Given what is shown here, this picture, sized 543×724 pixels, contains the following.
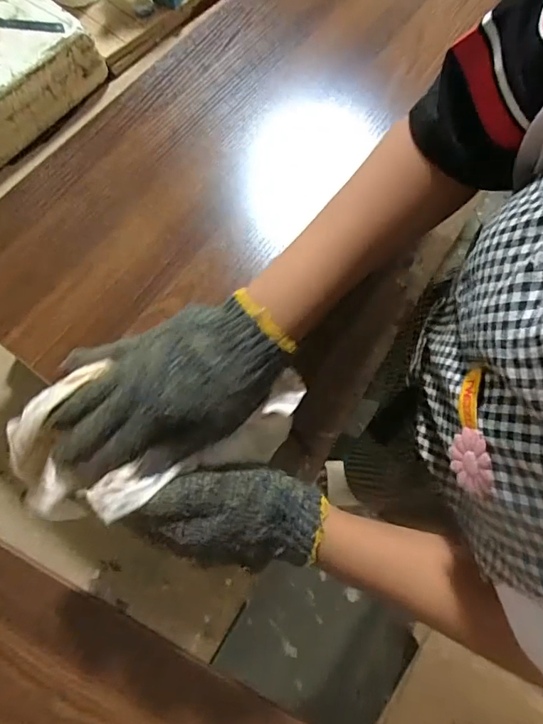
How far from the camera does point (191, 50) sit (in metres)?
0.495

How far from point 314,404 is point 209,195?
257 mm

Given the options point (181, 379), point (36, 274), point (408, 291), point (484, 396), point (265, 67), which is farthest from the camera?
point (408, 291)

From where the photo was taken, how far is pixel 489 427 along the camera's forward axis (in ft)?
0.881

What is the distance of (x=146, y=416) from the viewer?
0.333 metres

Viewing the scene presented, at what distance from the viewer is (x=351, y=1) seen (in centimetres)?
50.9

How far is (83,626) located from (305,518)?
29.8cm

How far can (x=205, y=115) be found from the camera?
0.466 metres

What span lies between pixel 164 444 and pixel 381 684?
1.167m

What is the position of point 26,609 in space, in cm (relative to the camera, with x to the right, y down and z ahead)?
(-23.8, 23.8, 53.3)

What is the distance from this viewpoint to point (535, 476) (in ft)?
0.773

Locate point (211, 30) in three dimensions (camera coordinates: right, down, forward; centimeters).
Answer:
(-7.0, -37.6, 49.9)

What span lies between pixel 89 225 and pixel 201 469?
0.801ft

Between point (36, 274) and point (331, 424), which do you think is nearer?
point (36, 274)

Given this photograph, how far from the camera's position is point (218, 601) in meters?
0.531

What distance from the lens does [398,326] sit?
583 millimetres

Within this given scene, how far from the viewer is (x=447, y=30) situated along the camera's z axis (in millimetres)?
509

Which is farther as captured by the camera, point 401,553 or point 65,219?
point 65,219

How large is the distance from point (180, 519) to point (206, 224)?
0.250 m

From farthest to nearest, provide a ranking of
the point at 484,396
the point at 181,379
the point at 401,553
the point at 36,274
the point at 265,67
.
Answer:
1. the point at 265,67
2. the point at 36,274
3. the point at 401,553
4. the point at 181,379
5. the point at 484,396

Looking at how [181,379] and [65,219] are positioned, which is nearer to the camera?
[181,379]

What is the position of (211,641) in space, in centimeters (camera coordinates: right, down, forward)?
(-5.7, 27.1, 52.0)

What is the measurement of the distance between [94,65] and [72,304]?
0.516 m
